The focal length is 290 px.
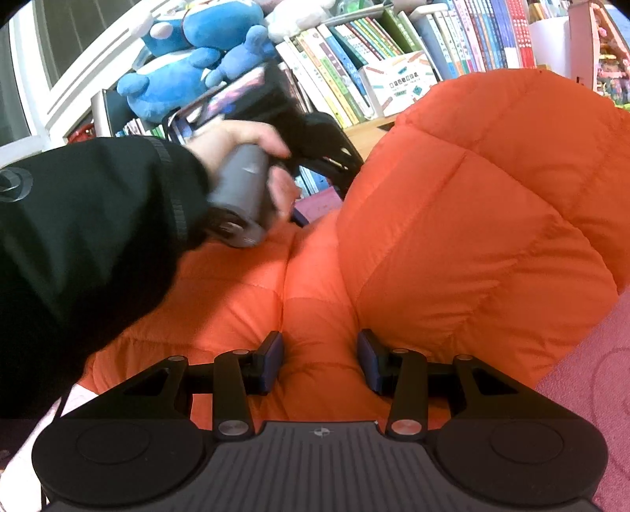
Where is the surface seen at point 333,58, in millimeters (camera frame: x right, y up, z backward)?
(20, 384, -426)

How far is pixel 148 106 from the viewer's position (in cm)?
40.6

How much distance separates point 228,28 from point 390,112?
1.051ft

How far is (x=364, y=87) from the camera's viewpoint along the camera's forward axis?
1.452 feet

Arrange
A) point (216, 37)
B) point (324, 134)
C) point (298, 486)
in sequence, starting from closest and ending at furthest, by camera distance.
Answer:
point (298, 486), point (324, 134), point (216, 37)

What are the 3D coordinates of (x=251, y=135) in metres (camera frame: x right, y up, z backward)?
(-0.045, 0.089, -0.172)

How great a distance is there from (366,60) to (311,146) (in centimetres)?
36.0

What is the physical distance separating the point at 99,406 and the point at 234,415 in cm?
3.6

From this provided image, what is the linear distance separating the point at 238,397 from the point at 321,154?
215mm

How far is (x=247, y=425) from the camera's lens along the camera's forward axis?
57 millimetres

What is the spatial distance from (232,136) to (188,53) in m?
0.429

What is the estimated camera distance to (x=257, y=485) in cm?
4.0

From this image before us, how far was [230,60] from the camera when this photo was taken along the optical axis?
1.308 ft

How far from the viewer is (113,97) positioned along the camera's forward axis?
0.381 m

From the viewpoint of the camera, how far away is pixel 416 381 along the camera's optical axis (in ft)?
0.250

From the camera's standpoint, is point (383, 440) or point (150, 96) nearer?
point (383, 440)

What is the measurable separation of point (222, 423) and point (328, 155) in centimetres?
22.8

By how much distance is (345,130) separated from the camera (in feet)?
1.478

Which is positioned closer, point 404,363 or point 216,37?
point 404,363

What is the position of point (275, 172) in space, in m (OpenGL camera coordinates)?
(-0.030, 0.065, -0.180)

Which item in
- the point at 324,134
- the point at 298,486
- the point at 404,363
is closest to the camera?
the point at 298,486

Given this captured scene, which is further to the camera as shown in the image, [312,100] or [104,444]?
[312,100]

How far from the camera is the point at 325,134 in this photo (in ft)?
0.714
